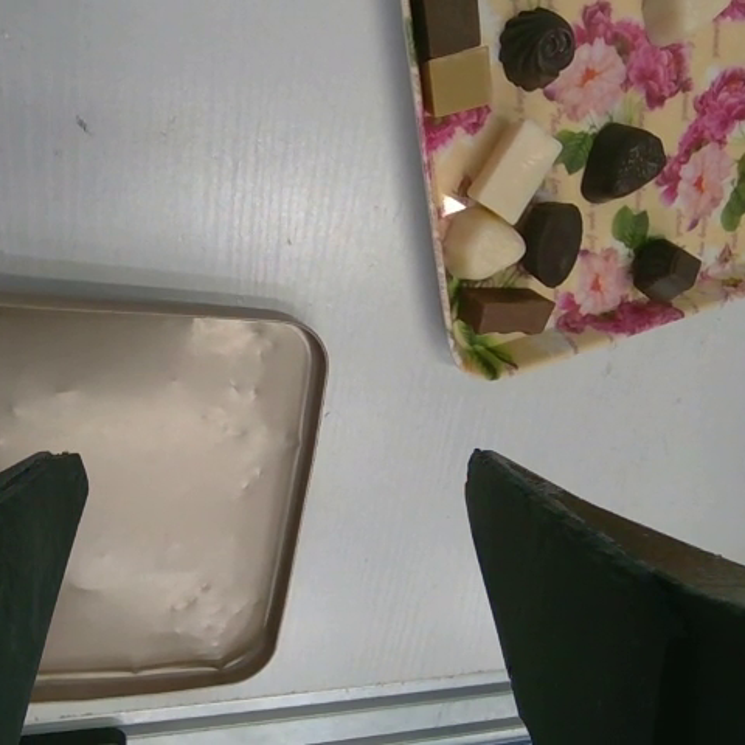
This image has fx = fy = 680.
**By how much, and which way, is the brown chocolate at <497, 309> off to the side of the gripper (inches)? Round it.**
4 inches right.

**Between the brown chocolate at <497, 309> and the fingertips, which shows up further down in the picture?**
The fingertips.

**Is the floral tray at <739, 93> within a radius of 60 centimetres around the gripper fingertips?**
Yep.

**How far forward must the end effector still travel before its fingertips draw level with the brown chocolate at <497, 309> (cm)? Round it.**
12 centimetres.

